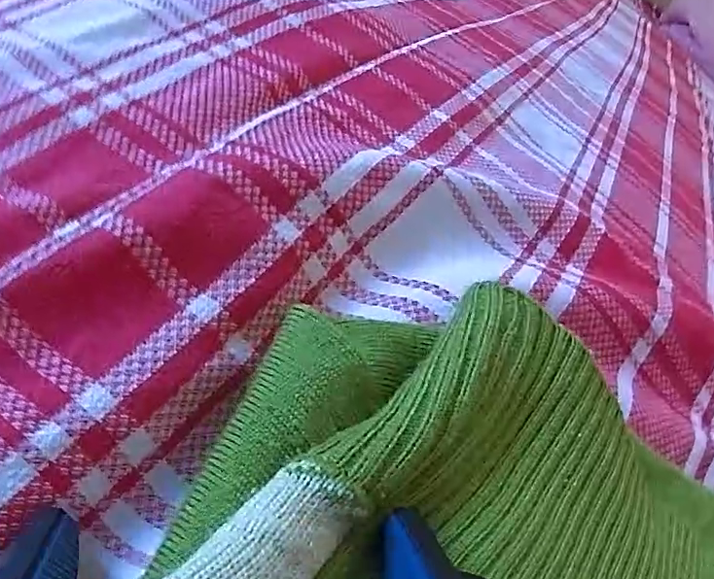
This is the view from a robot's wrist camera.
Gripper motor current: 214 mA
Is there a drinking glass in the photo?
No, there is no drinking glass in view.

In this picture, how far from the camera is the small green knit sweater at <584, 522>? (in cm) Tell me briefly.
In this image, the depth of the small green knit sweater at <584, 522> is roughly 14.0cm.

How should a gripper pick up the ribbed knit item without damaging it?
Pinch a fold of the fabric gently and lift slowly so the knit doesn't snag or stretch.

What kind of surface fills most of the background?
It is a cloth with a red, pink and white plaid pattern.

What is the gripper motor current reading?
214 mA

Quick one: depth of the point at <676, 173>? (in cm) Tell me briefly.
The point at <676, 173> appears at a camera distance of 38.6cm.

